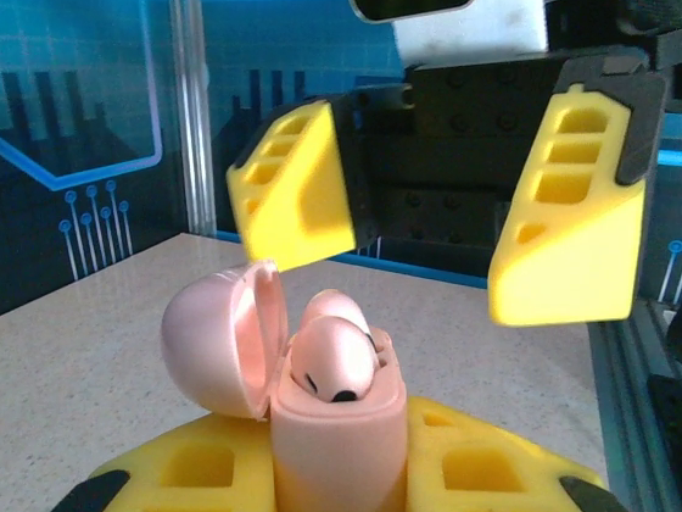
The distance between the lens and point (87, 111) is 0.682 m.
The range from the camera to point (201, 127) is 0.868 m.
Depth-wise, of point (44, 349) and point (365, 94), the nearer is point (365, 94).
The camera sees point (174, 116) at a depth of 0.846 m.
